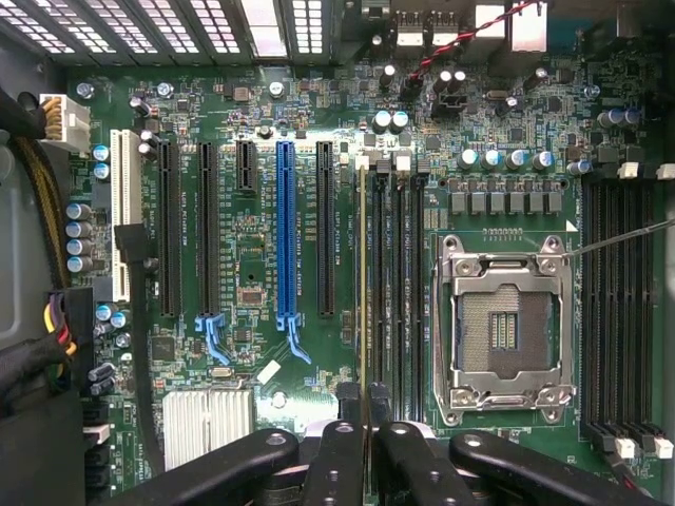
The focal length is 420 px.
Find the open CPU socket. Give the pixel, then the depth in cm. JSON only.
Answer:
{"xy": [507, 327], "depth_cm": 22.6}

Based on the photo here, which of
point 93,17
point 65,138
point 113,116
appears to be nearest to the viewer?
point 93,17

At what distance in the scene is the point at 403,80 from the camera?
0.221m

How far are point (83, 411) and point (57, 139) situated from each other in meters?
0.138

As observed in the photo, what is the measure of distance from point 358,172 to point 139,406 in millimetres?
169

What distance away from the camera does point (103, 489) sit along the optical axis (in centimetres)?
22.2

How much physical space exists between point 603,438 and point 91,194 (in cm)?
29.8

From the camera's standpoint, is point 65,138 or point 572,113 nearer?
point 65,138

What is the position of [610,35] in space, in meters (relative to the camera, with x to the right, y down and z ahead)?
(0.140, -0.114, 0.210)

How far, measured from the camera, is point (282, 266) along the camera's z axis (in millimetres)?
216

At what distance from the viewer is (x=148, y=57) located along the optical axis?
0.211 meters

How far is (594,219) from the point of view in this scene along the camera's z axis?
0.224 m

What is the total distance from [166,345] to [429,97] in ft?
0.643

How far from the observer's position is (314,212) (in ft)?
0.736

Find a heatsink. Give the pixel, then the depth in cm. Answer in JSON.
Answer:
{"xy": [206, 423], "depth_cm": 21.6}

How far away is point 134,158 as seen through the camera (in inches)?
8.35

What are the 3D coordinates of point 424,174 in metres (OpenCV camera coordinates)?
(0.044, -0.042, 0.208)

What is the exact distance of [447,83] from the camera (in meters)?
0.217

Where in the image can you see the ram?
(364, 284)

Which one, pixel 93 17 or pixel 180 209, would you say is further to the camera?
pixel 180 209
